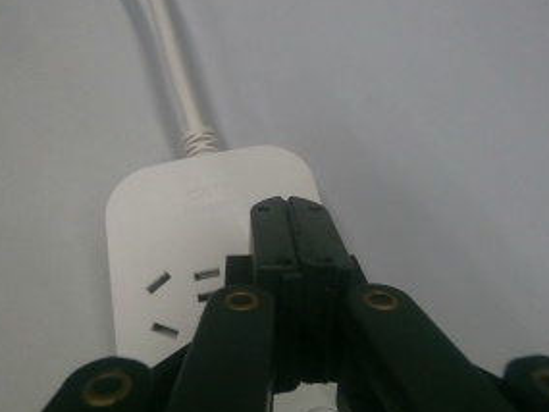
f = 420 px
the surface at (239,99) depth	18.2 centimeters
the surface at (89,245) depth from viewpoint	15.4 centimeters
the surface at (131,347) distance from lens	11.2 centimeters
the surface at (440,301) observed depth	15.5 centimeters
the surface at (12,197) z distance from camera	15.9 centimeters
